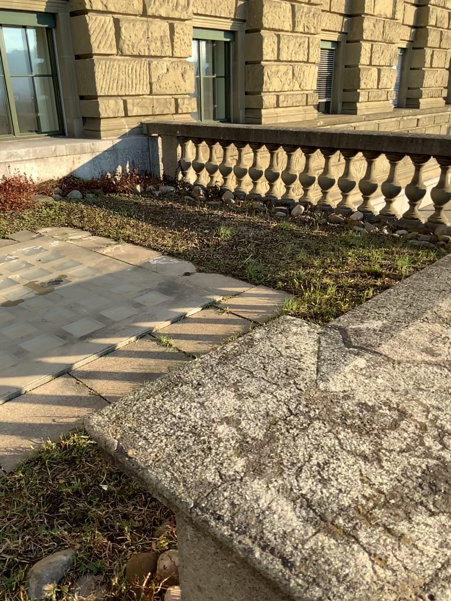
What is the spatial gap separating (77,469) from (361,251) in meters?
2.58

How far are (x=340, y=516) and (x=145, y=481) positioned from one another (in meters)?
0.26

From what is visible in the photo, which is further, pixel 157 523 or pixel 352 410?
pixel 157 523

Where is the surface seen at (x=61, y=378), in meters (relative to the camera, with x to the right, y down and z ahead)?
(-0.75, 0.39, 2.29)

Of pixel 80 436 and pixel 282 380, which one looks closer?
pixel 282 380

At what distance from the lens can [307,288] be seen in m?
3.12

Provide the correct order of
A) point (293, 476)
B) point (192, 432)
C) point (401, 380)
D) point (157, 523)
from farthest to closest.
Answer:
point (157, 523), point (401, 380), point (192, 432), point (293, 476)

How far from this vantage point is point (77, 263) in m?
3.63

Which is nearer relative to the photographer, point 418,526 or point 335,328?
point 418,526

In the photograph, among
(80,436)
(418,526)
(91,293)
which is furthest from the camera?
(91,293)

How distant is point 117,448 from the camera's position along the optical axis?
707 millimetres

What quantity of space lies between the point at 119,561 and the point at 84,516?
0.67ft

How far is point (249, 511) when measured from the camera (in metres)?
0.60

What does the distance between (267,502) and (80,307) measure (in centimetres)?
249

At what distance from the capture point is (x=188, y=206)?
498 cm

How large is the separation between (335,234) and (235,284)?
49.3 inches

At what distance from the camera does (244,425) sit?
0.71 metres

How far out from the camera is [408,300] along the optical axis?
1105 millimetres

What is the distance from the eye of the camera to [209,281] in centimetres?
326

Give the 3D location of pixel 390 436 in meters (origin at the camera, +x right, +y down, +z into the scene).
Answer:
(0.23, 0.20, 0.69)

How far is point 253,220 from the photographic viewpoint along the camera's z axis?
4.48 metres

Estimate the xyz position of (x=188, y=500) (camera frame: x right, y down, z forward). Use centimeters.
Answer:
(-5, 26, 63)

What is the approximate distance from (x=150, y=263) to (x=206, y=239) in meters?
0.64
